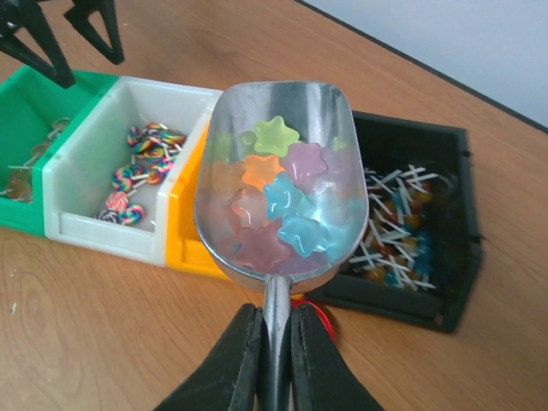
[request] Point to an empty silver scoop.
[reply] empty silver scoop not visible
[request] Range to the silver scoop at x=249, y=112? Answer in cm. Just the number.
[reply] 14.4
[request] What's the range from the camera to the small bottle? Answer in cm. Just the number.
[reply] not in frame
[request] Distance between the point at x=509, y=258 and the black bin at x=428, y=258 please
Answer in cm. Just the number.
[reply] 8.6
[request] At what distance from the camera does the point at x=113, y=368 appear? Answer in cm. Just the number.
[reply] 27.0
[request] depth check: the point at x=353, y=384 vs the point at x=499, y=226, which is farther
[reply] point at x=499, y=226
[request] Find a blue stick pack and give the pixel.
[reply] not found
